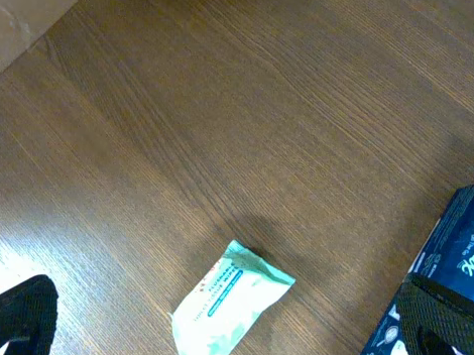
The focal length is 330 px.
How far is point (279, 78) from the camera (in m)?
0.374
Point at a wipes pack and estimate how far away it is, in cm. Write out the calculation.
Position in the image: (242, 285)
Opposite edges: (197, 284), (248, 327)
Size in the image = sqrt((248 - 197)**2 + (327 - 284)**2) = 67 px
Actual size ~ 6.0 cm
Depth = focal length * actual size / size in the image = 330 * 6.0 / 67 = 29.6 cm
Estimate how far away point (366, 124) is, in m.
0.352
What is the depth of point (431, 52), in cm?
36.0
